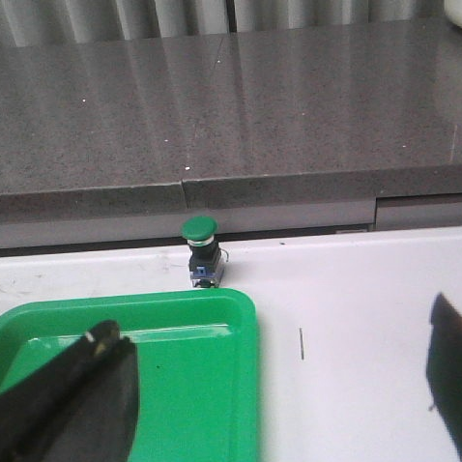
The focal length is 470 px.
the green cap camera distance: 50 centimeters
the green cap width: 4 centimeters
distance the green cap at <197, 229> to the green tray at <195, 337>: 11 centimeters
